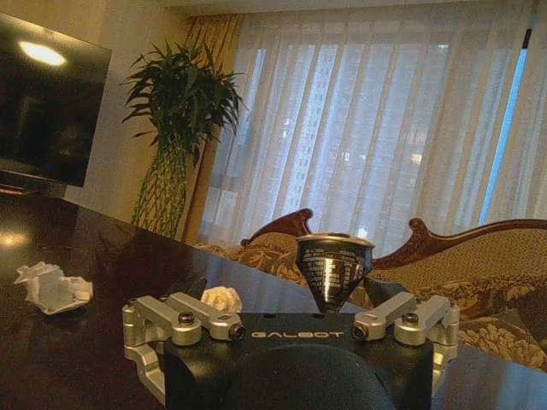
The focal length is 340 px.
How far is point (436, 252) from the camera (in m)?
1.51
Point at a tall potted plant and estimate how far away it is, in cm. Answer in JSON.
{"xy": [189, 98], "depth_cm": 203.1}
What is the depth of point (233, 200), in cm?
277.9
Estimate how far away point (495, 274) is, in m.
1.31
